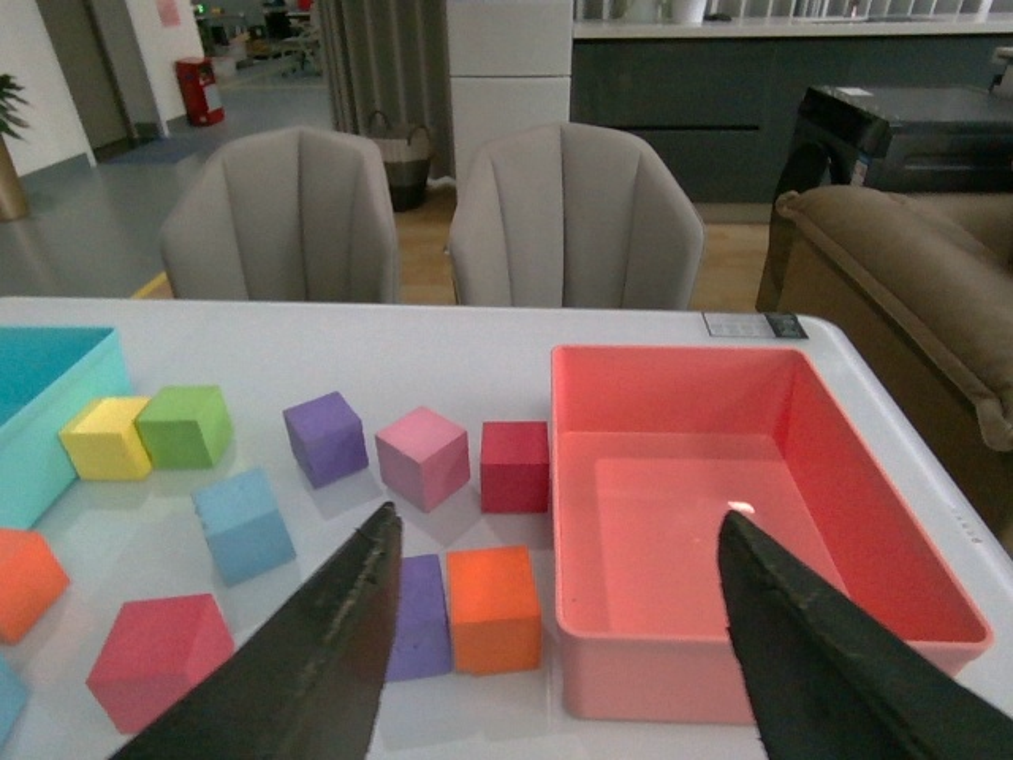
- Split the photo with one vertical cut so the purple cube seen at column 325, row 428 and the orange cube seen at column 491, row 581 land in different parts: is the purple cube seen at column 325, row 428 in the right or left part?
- left
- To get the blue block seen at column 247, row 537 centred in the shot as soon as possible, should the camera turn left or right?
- left
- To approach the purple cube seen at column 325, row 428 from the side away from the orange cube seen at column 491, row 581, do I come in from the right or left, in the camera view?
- left
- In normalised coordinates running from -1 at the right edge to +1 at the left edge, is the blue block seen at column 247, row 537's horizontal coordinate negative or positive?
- positive
